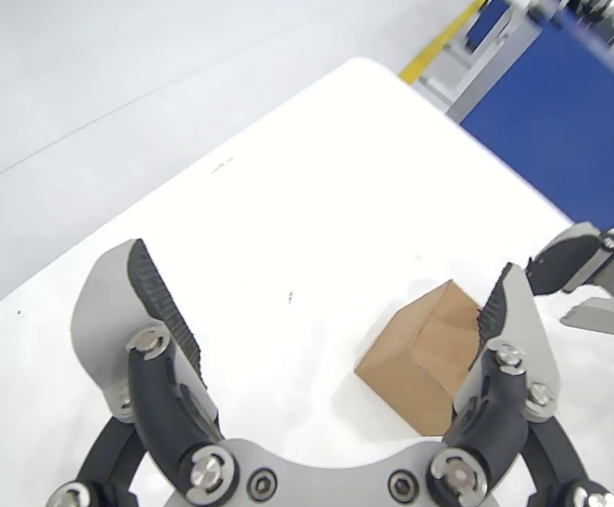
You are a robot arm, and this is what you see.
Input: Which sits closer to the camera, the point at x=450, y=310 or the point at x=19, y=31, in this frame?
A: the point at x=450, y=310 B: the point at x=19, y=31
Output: A
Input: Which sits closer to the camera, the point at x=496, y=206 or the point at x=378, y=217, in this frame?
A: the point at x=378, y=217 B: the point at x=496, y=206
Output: A
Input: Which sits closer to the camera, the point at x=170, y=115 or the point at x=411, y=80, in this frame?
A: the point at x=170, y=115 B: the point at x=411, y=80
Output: A
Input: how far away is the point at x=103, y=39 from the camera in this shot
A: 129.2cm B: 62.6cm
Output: A
